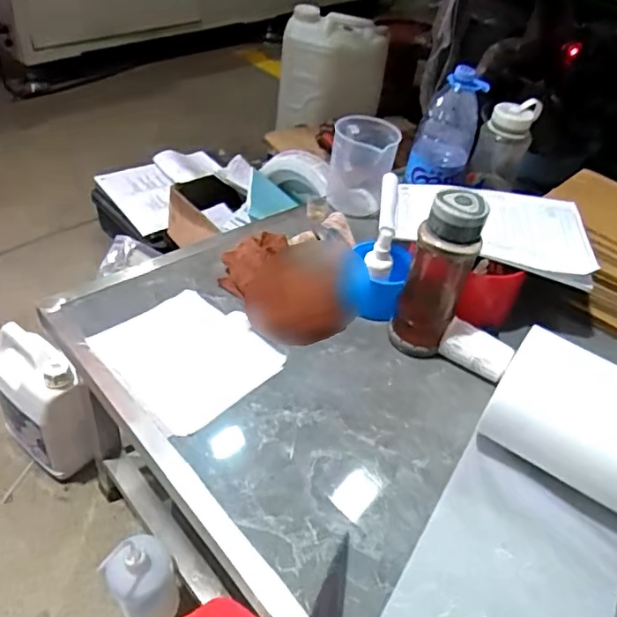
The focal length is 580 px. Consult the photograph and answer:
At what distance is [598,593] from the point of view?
1.854 ft

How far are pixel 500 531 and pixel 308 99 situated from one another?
61.42 inches

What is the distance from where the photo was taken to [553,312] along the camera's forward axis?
847 millimetres

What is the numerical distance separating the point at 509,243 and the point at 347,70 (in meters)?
1.135

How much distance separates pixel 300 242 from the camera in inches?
36.78

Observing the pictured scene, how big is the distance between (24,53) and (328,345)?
1965 mm

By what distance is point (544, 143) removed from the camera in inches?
54.87

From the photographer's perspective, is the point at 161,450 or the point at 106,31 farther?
the point at 106,31

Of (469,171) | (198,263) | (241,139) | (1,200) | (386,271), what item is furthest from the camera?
(241,139)

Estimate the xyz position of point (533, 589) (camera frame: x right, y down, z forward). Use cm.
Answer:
(22.0, 27.5, 56.6)

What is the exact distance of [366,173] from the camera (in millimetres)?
1045

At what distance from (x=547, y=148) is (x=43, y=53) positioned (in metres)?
1.747

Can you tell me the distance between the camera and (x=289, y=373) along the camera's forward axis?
73.4 cm

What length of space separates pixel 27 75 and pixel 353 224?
1.749 metres

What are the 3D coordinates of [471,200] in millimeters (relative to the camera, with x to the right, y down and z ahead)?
(184, -122, 655)

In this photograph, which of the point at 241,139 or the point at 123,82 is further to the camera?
the point at 123,82

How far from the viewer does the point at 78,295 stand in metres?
0.784

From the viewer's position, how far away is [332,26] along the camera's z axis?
66.66 inches

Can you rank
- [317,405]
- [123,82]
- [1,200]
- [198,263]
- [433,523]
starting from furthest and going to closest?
[123,82] → [1,200] → [198,263] → [317,405] → [433,523]

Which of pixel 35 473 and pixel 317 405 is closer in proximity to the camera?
pixel 317 405

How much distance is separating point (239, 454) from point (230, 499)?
5.6 centimetres

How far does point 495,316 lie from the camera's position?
2.742 feet

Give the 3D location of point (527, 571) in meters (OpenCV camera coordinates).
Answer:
(0.219, 0.263, 0.579)
